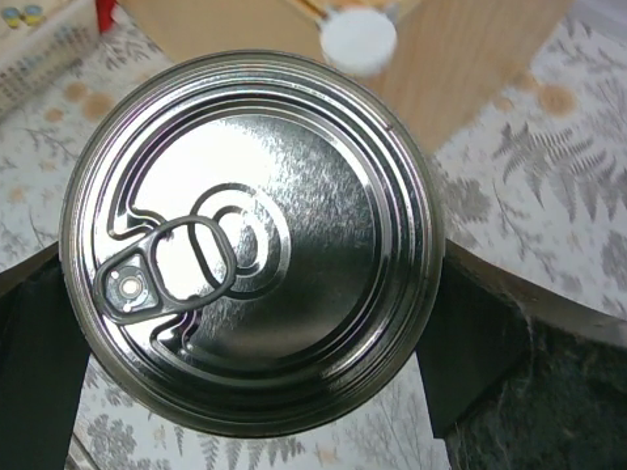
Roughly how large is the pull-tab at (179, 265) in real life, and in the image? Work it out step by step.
Actual size ≈ 3.0 cm
Edges: (92, 295), (231, 248)
Apparent size = √((231 - 92)² + (295 - 248)²) = 147 px
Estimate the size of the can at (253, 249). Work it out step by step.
Actual size ≈ 8.3 cm
Edges: (201, 58), (303, 430)
Apparent size = √((303 - 201)² + (430 - 58)²) = 386 px
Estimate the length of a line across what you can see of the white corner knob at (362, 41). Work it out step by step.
Actual size ≈ 3.5 cm
Edges: (321, 41), (395, 41)
Apparent size = 395 - 321 = 74 px
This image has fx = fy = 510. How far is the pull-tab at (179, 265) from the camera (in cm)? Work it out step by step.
Distance from the camera = focal length × actual size / apparent size = 510 × 3.0 / 147 = 10.4 cm
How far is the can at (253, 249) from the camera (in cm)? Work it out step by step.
Distance from the camera = focal length × actual size / apparent size = 510 × 8.3 / 386 = 11.0 cm
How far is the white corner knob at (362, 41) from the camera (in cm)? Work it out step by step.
Distance from the camera = focal length × actual size / apparent size = 510 × 3.5 / 74 = 24.1 cm
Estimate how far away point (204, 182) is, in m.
0.11
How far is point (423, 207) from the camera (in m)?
0.11
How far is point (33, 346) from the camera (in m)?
0.10
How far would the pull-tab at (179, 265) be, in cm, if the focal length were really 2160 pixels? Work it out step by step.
Distance from the camera = focal length × actual size / apparent size = 2160 × 3.0 / 147 = 44.1 cm
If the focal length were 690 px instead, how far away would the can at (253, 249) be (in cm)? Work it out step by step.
Distance from the camera = focal length × actual size / apparent size = 690 × 8.3 / 386 = 14.8 cm
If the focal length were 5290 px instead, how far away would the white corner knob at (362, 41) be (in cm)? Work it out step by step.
Distance from the camera = focal length × actual size / apparent size = 5290 × 3.5 / 74 = 250.2 cm
